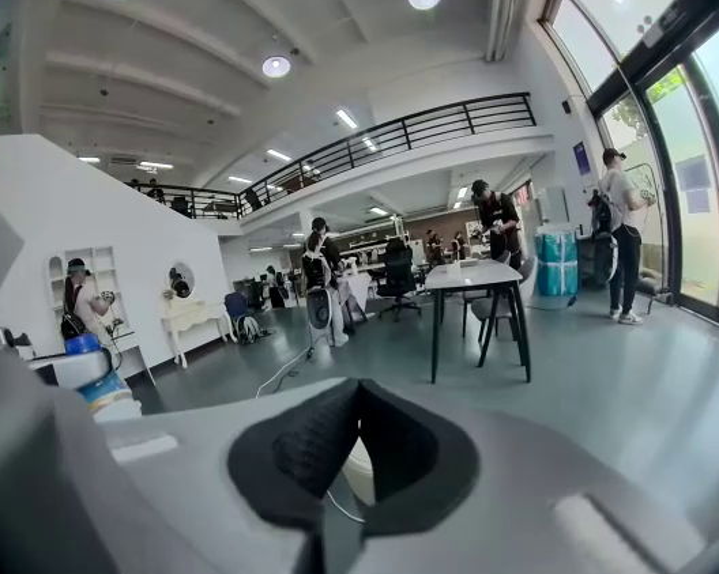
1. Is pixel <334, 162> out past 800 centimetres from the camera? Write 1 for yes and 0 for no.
0
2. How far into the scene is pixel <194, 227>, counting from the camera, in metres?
3.045 metres
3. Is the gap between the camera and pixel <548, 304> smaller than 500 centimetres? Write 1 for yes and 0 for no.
1
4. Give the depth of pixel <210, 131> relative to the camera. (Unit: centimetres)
473.8 centimetres
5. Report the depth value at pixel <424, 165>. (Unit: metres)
3.378 metres
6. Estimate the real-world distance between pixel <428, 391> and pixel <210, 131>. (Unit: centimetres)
853.6 centimetres
